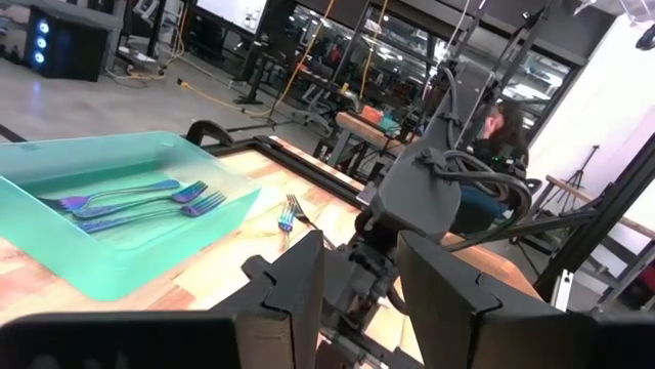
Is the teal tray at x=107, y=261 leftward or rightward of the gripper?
left
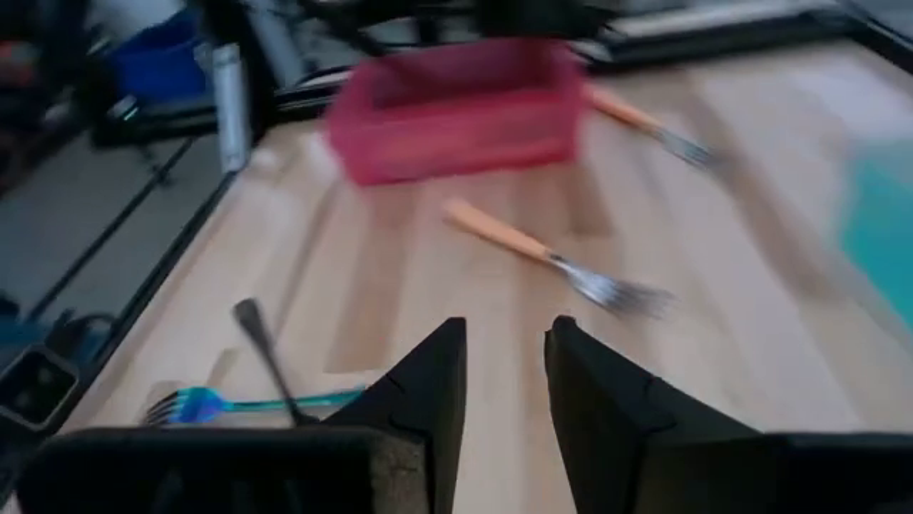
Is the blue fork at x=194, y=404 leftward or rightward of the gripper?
left
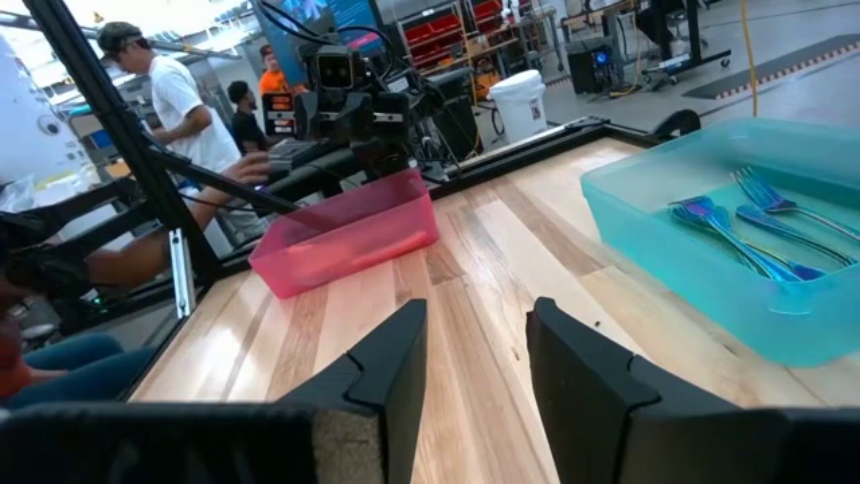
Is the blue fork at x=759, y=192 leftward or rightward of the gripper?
right
